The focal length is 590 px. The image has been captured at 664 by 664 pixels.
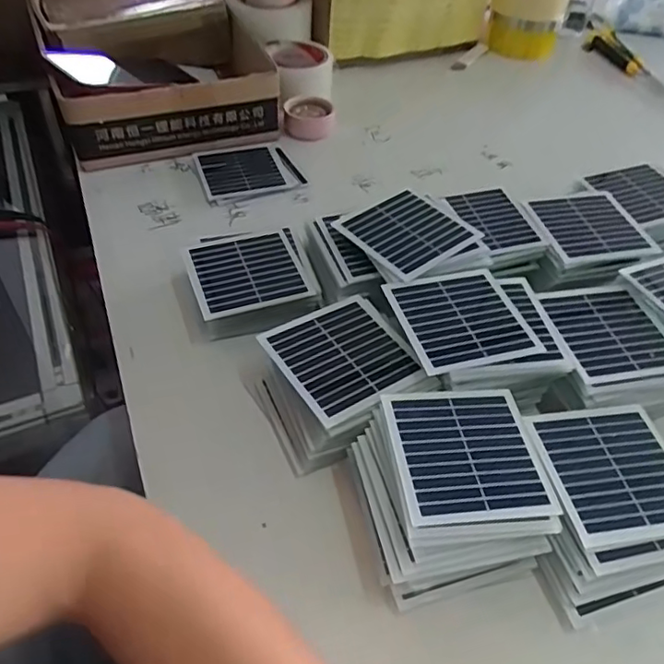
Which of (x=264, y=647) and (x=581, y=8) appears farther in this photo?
(x=581, y=8)

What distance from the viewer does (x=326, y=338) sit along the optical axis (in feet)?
1.365

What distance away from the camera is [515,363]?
0.401 meters

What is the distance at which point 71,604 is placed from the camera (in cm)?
24.3

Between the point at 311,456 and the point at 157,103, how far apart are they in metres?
0.406

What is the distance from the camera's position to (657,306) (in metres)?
0.467

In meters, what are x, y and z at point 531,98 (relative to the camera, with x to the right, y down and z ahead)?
(0.303, -0.355, 0.891)

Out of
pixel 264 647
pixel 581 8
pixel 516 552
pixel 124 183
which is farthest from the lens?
pixel 581 8

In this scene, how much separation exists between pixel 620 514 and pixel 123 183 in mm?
537

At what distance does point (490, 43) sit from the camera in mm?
925

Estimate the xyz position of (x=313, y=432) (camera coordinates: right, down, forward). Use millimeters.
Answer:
(-12, 64, 378)

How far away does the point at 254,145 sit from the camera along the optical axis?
2.196ft

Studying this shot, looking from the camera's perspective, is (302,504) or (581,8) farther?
(581,8)

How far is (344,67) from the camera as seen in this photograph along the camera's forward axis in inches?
33.75

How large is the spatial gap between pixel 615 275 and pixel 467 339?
140mm

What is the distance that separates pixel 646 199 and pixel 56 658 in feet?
2.186

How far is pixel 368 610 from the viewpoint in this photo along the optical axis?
0.326 metres

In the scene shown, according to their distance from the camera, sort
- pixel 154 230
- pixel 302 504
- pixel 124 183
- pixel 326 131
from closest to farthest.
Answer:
pixel 302 504 < pixel 154 230 < pixel 124 183 < pixel 326 131

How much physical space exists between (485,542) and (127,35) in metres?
0.724

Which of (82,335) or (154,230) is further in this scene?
(82,335)

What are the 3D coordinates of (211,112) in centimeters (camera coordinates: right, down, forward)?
(-12.9, -23.4, 62.7)

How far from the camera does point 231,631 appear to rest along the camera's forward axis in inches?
9.73

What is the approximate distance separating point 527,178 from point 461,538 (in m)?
0.493
